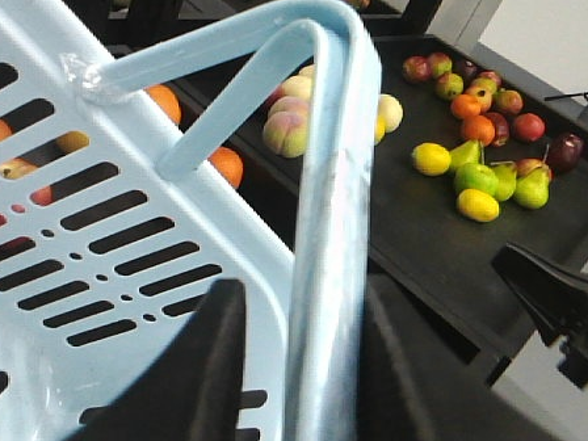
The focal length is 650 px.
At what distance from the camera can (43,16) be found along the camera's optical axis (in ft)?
0.688

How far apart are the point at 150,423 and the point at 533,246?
1.207 meters

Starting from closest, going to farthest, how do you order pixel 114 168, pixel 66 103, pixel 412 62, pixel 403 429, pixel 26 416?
pixel 403 429
pixel 66 103
pixel 114 168
pixel 26 416
pixel 412 62

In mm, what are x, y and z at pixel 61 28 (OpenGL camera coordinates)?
(-78, 64, -213)

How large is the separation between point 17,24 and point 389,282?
0.162m

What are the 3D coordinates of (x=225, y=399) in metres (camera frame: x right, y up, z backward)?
(-0.010, -0.025, -0.096)

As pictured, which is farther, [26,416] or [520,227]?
[520,227]

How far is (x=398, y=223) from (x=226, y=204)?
0.829 metres

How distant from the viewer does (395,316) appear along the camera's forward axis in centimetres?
10.0

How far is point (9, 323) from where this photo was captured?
33.7 cm

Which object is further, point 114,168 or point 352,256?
point 114,168

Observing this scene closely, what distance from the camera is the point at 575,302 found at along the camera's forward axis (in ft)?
1.556

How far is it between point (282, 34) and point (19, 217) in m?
0.164

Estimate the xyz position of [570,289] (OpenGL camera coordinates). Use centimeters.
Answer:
(19.9, -4.9, -47.3)

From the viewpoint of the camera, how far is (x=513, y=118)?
1693 millimetres

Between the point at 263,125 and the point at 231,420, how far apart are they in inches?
41.03

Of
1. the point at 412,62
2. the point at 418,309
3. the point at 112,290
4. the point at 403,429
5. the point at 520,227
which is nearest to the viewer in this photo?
the point at 403,429

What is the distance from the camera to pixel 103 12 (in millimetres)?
964

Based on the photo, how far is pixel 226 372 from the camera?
0.314ft

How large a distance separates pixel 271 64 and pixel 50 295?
0.651 feet

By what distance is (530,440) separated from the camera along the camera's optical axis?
0.233 feet

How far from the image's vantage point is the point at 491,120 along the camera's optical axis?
1.516 metres

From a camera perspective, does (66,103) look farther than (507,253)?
No
